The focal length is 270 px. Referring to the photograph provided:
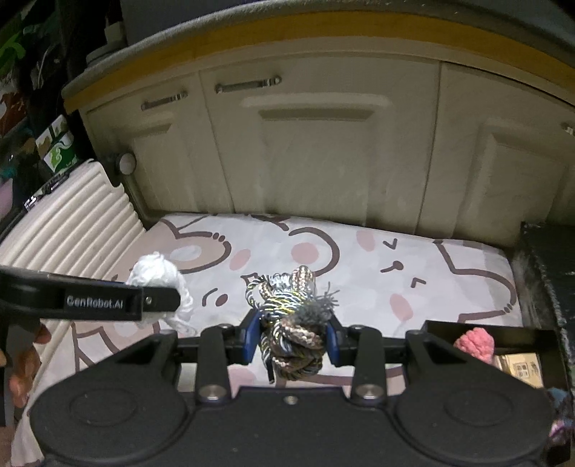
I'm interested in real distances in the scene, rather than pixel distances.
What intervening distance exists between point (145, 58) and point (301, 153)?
1.016 feet

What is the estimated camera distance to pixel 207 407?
51mm

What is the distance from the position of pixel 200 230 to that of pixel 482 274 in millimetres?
516

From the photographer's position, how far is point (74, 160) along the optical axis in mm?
504

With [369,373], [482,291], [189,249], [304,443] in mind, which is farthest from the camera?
[189,249]

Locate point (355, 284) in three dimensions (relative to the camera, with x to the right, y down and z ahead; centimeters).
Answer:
(9.0, 5.1, 37.2)

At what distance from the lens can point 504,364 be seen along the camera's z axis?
218mm

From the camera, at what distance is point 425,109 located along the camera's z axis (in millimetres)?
290

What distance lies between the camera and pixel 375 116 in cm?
32.2

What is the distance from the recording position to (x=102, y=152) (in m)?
0.497

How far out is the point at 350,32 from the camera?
0.749 ft

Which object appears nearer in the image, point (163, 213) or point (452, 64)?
point (452, 64)

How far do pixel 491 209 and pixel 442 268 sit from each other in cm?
13.8

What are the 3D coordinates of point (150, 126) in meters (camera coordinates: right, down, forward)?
(-0.275, -0.236, 0.425)

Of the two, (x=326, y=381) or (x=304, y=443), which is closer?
(x=304, y=443)

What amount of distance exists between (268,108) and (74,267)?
0.449 metres

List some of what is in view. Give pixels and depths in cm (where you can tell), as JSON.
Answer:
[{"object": "small tan carton", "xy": [520, 364]}, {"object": "ribbed cream suitcase", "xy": [68, 222], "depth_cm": 35.4}, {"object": "black box", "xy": [531, 345]}, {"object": "pink yarn ball", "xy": [474, 343], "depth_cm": 21.4}]

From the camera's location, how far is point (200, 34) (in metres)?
0.257
